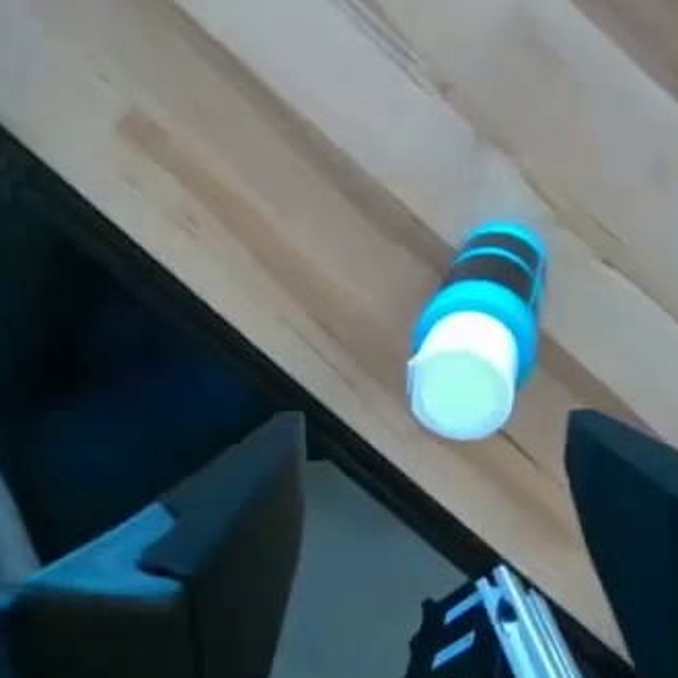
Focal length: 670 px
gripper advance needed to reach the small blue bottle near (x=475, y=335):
59 mm.
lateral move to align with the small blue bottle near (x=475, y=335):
Right 12 mm.
